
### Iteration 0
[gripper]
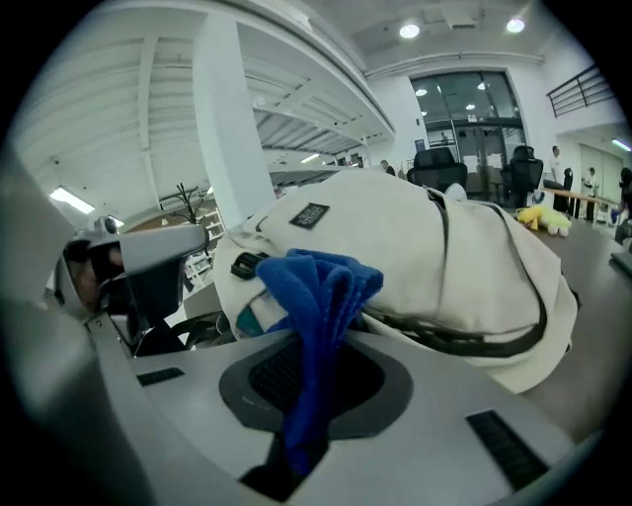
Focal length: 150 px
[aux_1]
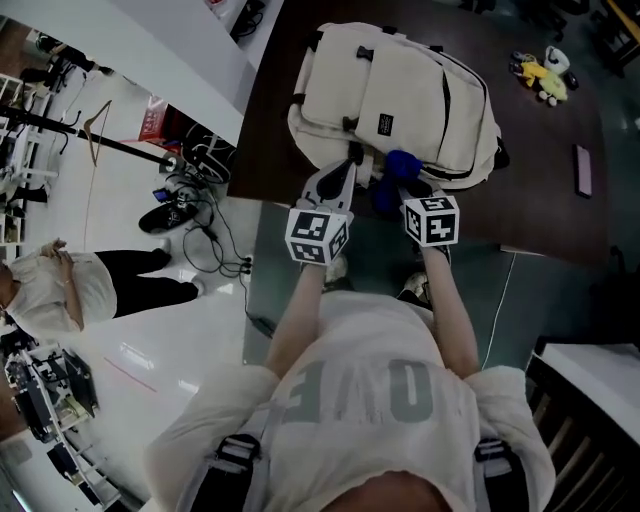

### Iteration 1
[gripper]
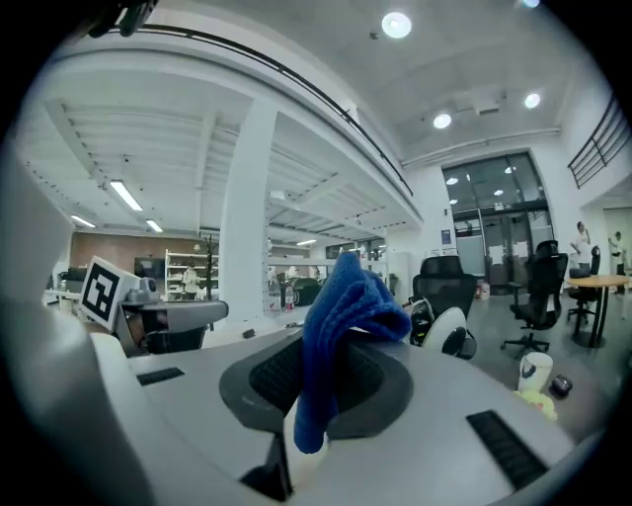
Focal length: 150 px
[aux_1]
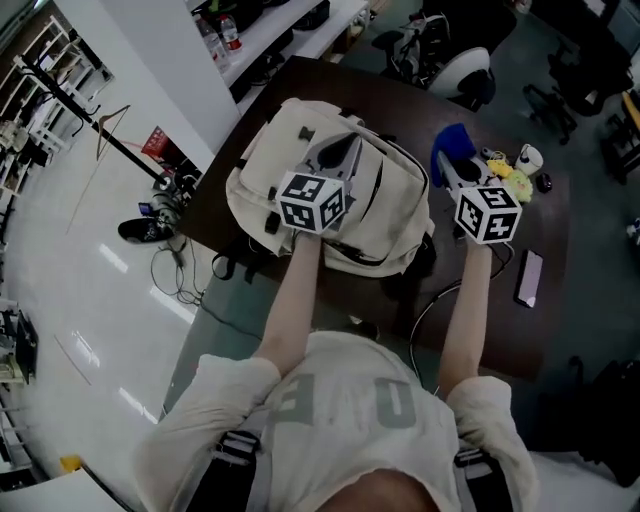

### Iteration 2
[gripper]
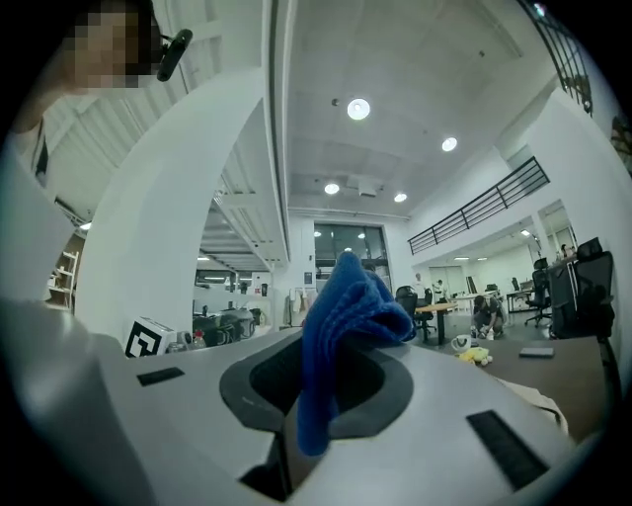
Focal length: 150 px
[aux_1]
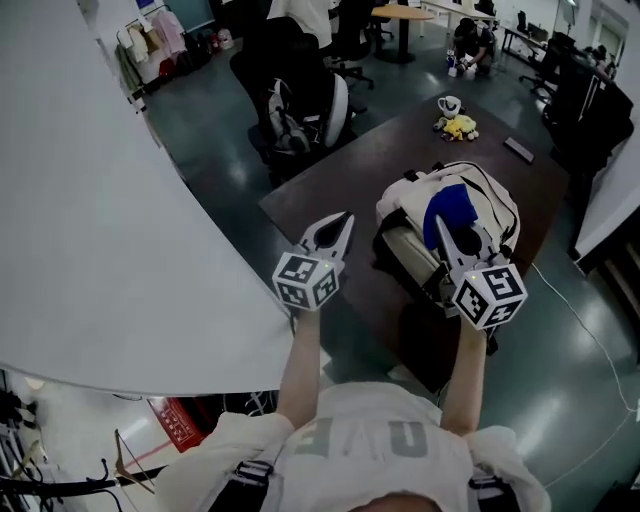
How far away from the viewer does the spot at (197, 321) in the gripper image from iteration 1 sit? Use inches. Approximately 5.2 in
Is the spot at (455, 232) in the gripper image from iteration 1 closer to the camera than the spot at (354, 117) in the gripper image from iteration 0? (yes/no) No
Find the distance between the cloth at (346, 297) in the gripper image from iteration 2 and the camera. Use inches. Approximately 3.3 in
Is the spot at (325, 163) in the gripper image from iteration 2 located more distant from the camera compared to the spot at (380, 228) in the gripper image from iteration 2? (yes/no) No
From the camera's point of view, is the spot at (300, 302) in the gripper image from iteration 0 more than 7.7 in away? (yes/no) No
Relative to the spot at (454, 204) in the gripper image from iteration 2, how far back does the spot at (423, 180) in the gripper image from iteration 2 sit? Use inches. Approximately 40.5 in
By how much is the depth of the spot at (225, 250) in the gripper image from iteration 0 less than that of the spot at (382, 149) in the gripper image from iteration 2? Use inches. 162.0 in
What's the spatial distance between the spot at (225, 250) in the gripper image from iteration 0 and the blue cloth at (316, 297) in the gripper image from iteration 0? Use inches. Approximately 7.6 in
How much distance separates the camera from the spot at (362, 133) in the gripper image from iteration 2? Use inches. Approximately 152.3 in
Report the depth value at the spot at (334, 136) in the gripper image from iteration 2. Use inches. Approximately 158.8 in
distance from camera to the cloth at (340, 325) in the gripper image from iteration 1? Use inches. Approximately 3.1 in
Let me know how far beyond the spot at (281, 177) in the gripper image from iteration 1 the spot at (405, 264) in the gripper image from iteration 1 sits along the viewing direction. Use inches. Approximately 88.5 in
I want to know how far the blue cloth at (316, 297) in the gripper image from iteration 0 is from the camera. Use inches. Approximately 3.3 in
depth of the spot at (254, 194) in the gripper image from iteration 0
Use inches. Approximately 24.2 in
